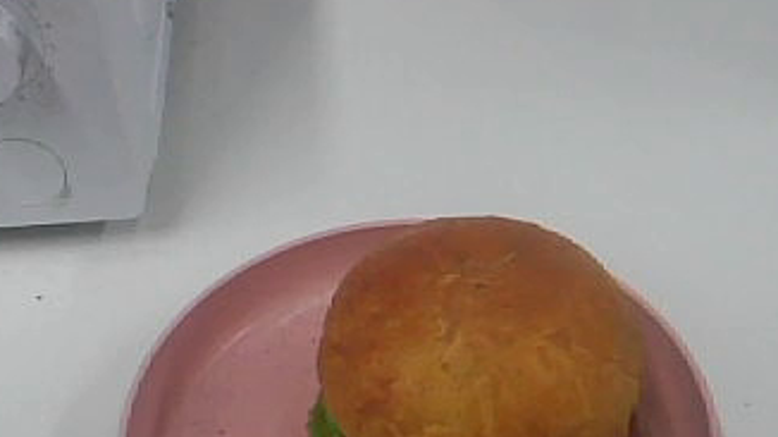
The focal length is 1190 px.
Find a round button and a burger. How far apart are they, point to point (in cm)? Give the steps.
Round button: at (20, 170), depth ≈ 48.9 cm
Burger: at (480, 345), depth ≈ 33.7 cm
Difference across the image ≈ 18.7 cm
Depth difference = 48.9 − 33.7 = 15.2 cm
Total distance = √(difference across the image² + depth difference²) = √(18.7² + 15.2²) = 24.1 cm
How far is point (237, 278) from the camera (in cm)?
46.8
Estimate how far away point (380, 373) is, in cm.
34.7
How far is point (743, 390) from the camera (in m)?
0.458
